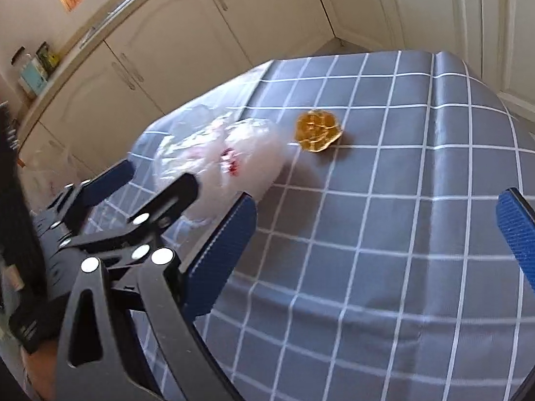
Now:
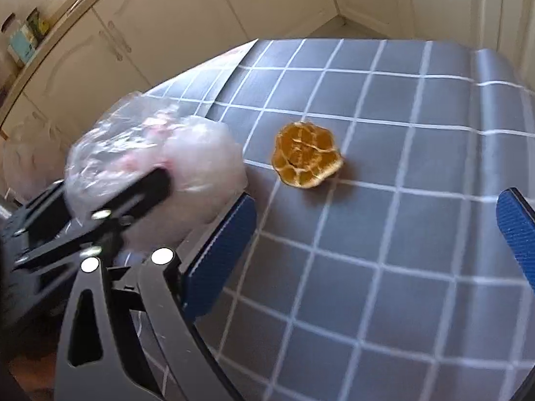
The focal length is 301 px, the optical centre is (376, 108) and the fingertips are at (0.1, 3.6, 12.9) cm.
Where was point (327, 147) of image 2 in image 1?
[332, 125]
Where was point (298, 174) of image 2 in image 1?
[313, 144]
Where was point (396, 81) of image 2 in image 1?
[377, 81]
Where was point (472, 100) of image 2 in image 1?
[430, 88]
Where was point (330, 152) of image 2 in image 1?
[334, 128]
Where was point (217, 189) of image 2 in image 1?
[260, 176]
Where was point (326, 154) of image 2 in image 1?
[330, 130]
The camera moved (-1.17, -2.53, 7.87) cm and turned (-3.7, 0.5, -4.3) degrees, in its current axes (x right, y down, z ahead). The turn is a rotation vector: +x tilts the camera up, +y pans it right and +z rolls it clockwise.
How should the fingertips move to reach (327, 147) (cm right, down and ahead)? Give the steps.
In image 1: (332, 125)
Lens distortion: small
Corrected for the turn = (332, 125) rotated by (3.7, -0.5, 4.3) degrees = (329, 102)
Shift in y = 102 - 147 = -45 px
Pixels from centre = 102 - 108 = -6 px
Depth = (focal length * move down - pixels from centre * move ahead) / shift = (301 * (-2.53) - (-6) * 7.87) / (-45) = (-761.53 - (-47.22)) / (-45) = -714.31 / (-45) = 15.9 cm
Right of the camera = (x - centre x) * depth / focal length = (327 - 376) * 15.9 / 301 = -2.6 cm
Down from the camera = (y - centre y) * depth / focal length = (147 - 108) * 15.9 / 301 = 2.1 cm
Offset = (right, down, depth) - fingertips = (-2.6, 2.1, 15.9) - (0.1, 3.6, 12.9) = (-2.7, -1.5, 3.0) cm
Would the fingertips close on that exact spot? no
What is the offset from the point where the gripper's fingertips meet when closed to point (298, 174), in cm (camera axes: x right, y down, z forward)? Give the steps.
In image 1: (313, 144)
Lens distortion: small
Corrected for the turn = (313, 144) rotated by (3.7, -0.5, 4.3) degrees = (309, 120)
Shift in y = 120 - 174 = -54 px
Pixels from centre = 120 - 108 = 12 px
Depth = (focal length * move down - pixels from centre * move ahead) / shift = (301 * (-2.53) - 12 * 7.87) / (-54) = (-761.53 - 94.44) / (-54) = -855.97 / (-54) = 15.9 cm
Right of the camera ~ -4.3 cm
Down from the camera ~ 3.6 cm
Offset = (right, down, depth) - fingertips = (-4.3, 3.6, 15.9) - (0.1, 3.6, 12.9) = (-4.4, 0.0, 3.0) cm
Would the fingertips close on that exact spot? no
